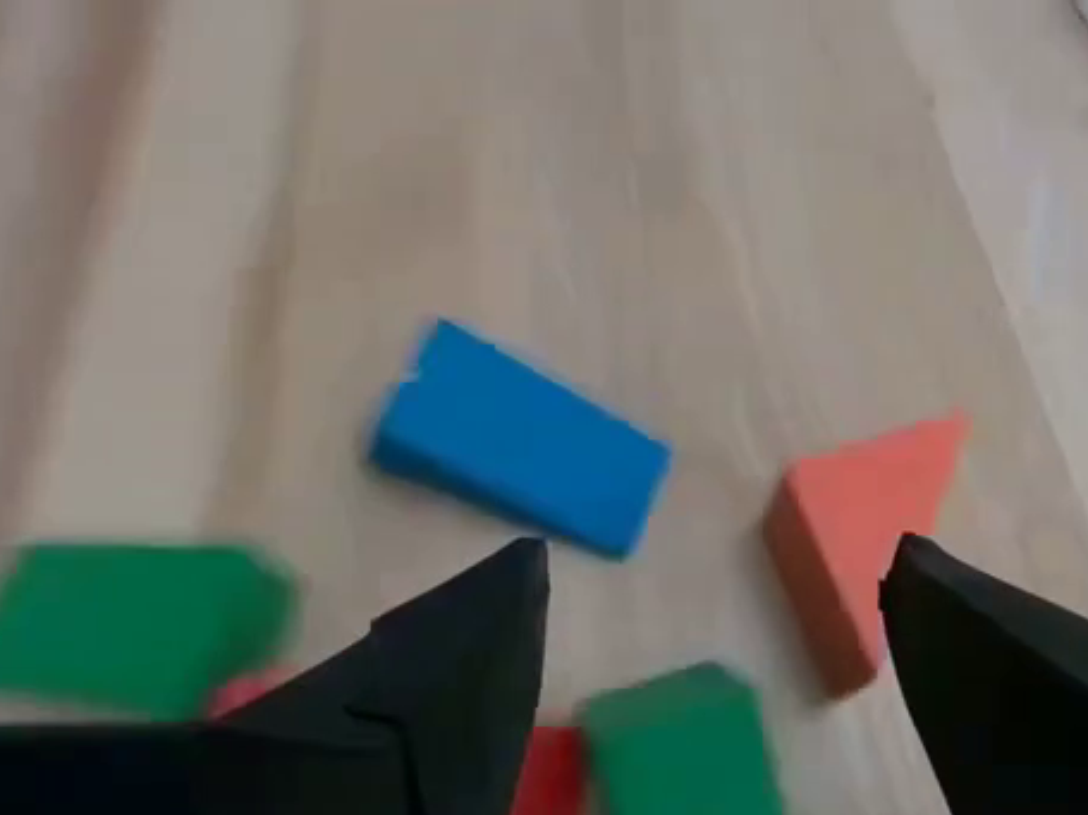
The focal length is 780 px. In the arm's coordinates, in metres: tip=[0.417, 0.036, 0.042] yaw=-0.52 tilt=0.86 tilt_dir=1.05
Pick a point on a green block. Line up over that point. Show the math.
Green block: at (687, 763)
Where the gripper would land: (703, 652)
Offset right in the picture ≈ -0.004 m
Offset up in the picture ≈ -0.023 m
Picture right, in the arm's axes = (cos(yaw), sin(yaw)) = (cos(-0.52), sin(-0.52)) = (0.868, -0.497)
Picture up, in the arm's axes = (-sin(yaw), cos(yaw)) = (0.497, 0.868)
Move = offset right × picture right + offset up × picture up = -0.004 × (0.868, -0.497) + (-0.023) × (0.497, 0.868) = (-0.015, -0.018) m
Goal = tip + move = (0.417, 0.036) + (-0.015, -0.018) = (0.402, 0.018) m
Length of the move = √((-0.015)² + (-0.018)²) = 0.023 m
Lined up to begin with (within 0.02 m)? 0.023 ≥ 0.02, so no
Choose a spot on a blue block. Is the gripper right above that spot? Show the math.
Blue block: at (520, 440)
Where the gripper would land: (703, 652)
Offset right in the picture ≈ -0.036 m
Offset up in the picture ≈ 0.037 m
Picture right, in the arm's axes = (cos(yaw), sin(yaw)) = (cos(-0.52), sin(-0.52)) = (0.868, -0.497)
Picture up, in the arm's axes = (-sin(yaw), cos(yaw)) = (0.497, 0.868)
Move = offset right × picture right + offset up × picture up = -0.036 × (0.868, -0.497) + 0.037 × (0.497, 0.868) = (-0.013, 0.050) m
Goal = tip + move = (0.417, 0.036) + (-0.013, 0.050) = (0.404, 0.086) m
Length of the move = √((-0.013)² + 0.050²) = 0.052 m
Lined up (within 0.02 m)? 0.052 ≥ 0.02, so no
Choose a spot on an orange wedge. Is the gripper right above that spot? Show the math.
Orange wedge: at (862, 548)
Where the gripper would land: (703, 652)
Offset right in the picture ≈ 0.029 m
Offset up in the picture ≈ 0.014 m
Picture right, in the arm's axes = (cos(yaw), sin(yaw)) = (cos(-0.52), sin(-0.52)) = (0.868, -0.497)
Picture up, in the arm's axes = (-sin(yaw), cos(yaw)) = (0.497, 0.868)
Move = offset right × picture right + offset up × picture up = 0.029 × (0.868, -0.497) + 0.014 × (0.497, 0.868) = (0.032, -0.002) m
Goal = tip + move = (0.417, 0.036) + (0.032, -0.002) = (0.449, 0.034) m
Length of the move = √(0.032² + (-0.002)²) = 0.032 m
Lined up (within 0.02 m)? 0.032 ≥ 0.02, so no
